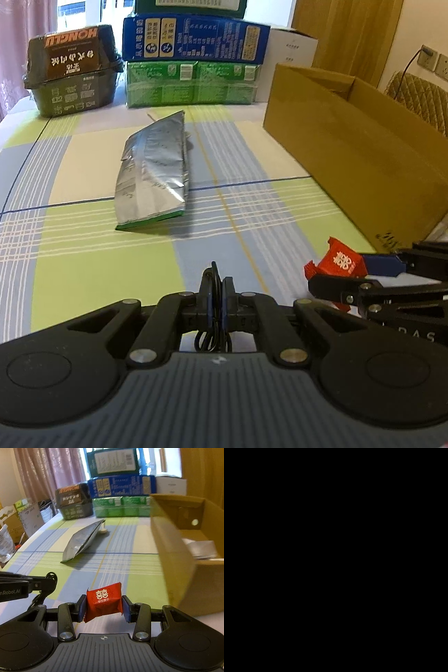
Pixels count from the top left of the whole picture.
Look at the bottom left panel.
What distance separates the small red foil-wrapped packet located at (103, 602) from the camera? Use cm.
=> 12.5cm
Quick one: depth of the open brown cardboard box located at (173, 551)? Use cm.
=> 18.8cm
the depth at the spot at (90, 540)? Use cm.
=> 36.2cm
Kindly provide the distance between the spot at (63, 582) and the open brown cardboard box located at (173, 551). Use cm.
=> 25.0cm
The spot at (69, 458) is how far from the camera? Use cm.
=> 111.6cm
From this vantage point, how far off is the spot at (81, 463)? Use cm.
=> 115.7cm
Please tell me the depth of the spot at (131, 476) as seen from the camera. Use cm.
=> 42.3cm
I'm trying to tell which is farther from the camera, the spot at (63, 582) or the spot at (181, 569).
=> the spot at (63, 582)
